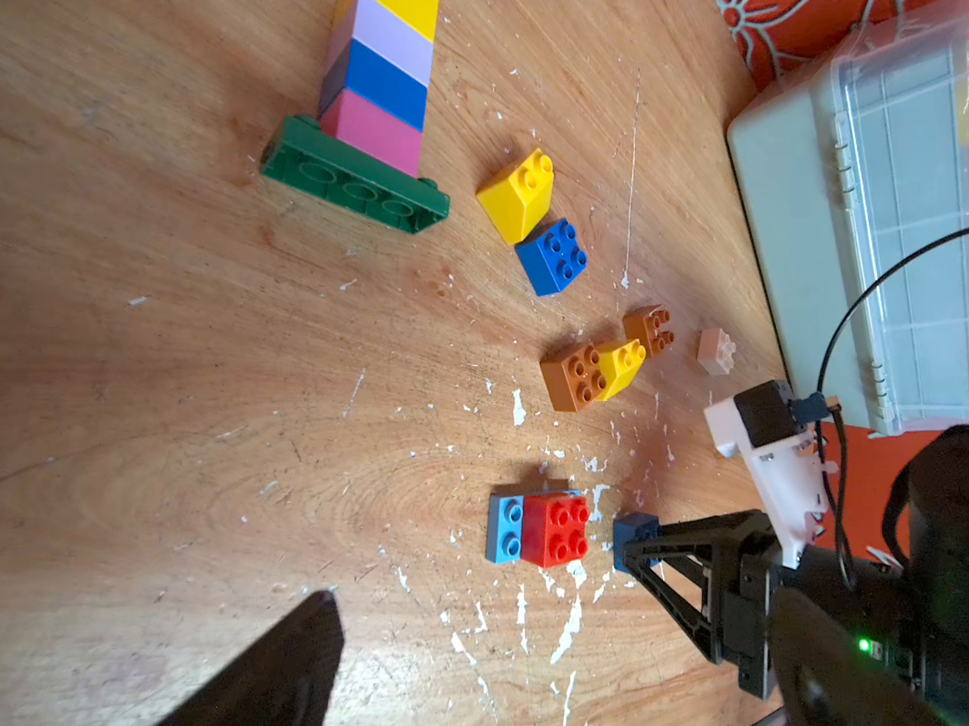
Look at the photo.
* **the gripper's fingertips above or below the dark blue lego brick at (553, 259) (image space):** below
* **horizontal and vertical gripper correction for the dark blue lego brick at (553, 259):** 0cm right and 3cm up
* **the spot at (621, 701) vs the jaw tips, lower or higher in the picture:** lower
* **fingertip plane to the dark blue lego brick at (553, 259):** 19cm
